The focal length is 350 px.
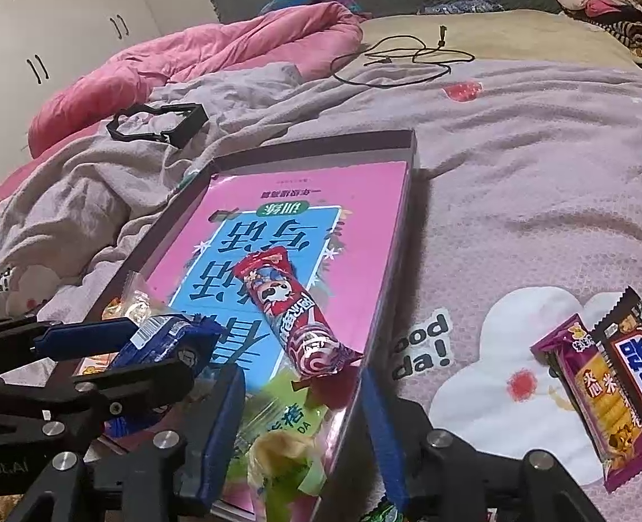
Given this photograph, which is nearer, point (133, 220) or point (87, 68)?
point (133, 220)

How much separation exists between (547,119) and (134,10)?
307.9 centimetres

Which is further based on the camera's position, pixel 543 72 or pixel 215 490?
pixel 543 72

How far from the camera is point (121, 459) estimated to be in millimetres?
65

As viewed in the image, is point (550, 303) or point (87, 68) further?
point (87, 68)

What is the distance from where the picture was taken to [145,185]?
1.285ft

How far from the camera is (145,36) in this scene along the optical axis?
7.105ft

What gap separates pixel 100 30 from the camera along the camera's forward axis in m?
1.798

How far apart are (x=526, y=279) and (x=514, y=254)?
0.021 meters

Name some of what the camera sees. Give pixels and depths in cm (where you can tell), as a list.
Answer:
- purple bar [601,395]
- pink duvet [223,47]: 85.8 cm
- green packet [286,448]: 12.0 cm

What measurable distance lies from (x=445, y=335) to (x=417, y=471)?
0.114m

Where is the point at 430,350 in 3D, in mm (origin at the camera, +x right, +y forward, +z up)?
(57, 171, -45)

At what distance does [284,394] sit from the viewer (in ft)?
0.559

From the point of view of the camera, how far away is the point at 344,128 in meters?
0.366

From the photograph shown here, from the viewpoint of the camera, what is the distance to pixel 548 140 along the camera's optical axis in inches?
10.72

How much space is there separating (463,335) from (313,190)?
7.44 inches

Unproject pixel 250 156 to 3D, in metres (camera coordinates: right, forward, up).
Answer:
(-0.074, 0.359, 0.112)

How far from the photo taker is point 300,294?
19.8 centimetres
